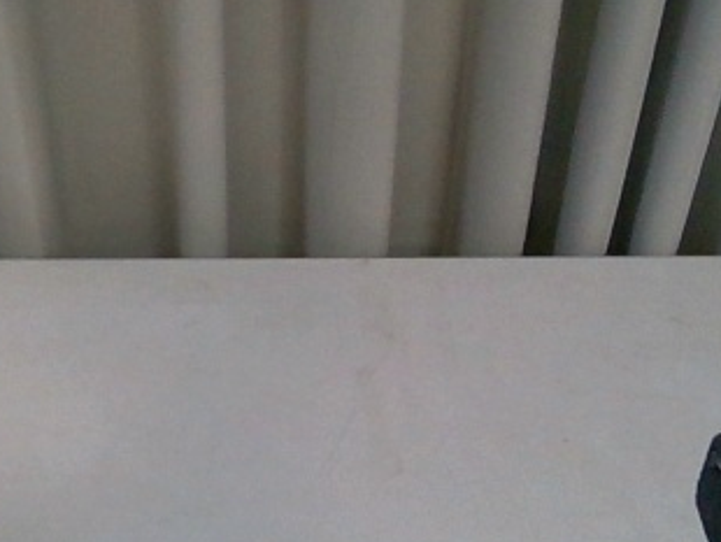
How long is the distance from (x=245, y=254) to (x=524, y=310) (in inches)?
8.29

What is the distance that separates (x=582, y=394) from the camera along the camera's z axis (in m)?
0.539

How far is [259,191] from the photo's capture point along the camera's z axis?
66.6cm

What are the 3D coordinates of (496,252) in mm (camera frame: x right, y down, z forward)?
(95, -14, 680)

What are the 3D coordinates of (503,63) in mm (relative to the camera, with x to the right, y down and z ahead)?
(89, -132, 604)

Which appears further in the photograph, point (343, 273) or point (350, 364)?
point (343, 273)

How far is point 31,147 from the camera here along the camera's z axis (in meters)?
0.614

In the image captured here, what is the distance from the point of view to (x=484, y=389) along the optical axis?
0.536 metres

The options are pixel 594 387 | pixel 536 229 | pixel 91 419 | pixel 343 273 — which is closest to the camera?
pixel 91 419

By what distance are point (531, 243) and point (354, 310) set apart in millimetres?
172

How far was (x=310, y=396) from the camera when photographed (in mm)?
517

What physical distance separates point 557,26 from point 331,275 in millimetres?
212

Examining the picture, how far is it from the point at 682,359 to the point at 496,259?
14.1 cm

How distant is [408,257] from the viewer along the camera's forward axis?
2.326 feet

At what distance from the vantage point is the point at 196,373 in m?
0.528

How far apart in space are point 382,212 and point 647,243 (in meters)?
0.185

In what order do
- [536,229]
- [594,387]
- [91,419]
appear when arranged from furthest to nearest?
1. [536,229]
2. [594,387]
3. [91,419]

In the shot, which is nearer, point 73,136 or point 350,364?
point 350,364

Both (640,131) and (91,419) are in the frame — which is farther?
(640,131)

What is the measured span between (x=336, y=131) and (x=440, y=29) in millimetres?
95

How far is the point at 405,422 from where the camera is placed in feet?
1.661

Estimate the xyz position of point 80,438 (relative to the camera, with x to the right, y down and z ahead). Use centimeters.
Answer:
(-14.7, 8.8, 47.3)

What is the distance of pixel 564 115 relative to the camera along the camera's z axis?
2.121 feet
